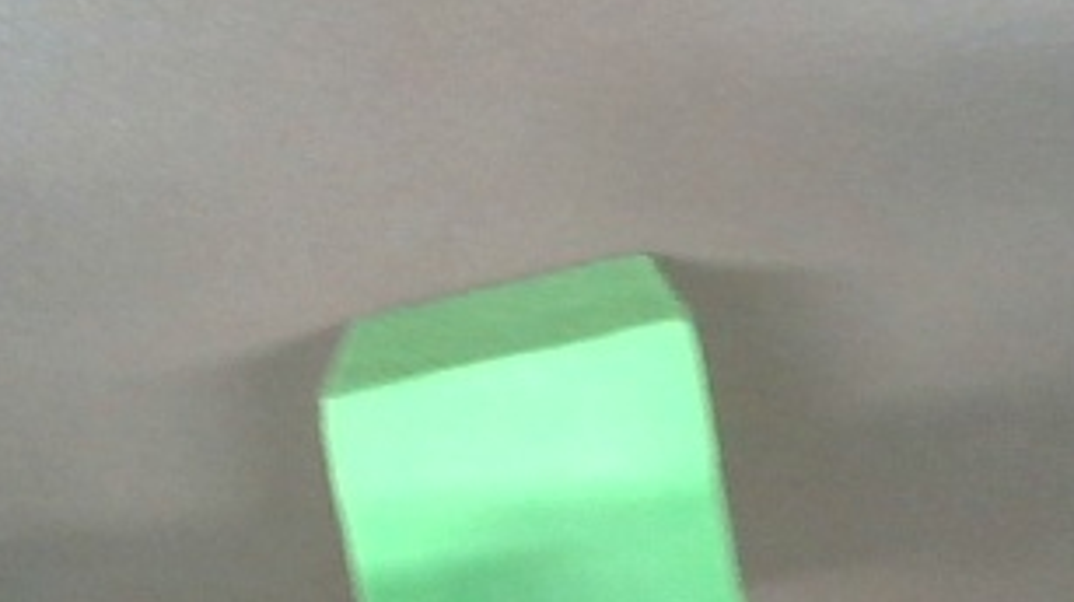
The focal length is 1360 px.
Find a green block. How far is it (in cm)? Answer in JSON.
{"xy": [519, 442], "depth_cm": 21.2}
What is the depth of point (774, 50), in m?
0.262
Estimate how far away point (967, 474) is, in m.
0.276
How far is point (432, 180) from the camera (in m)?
0.265
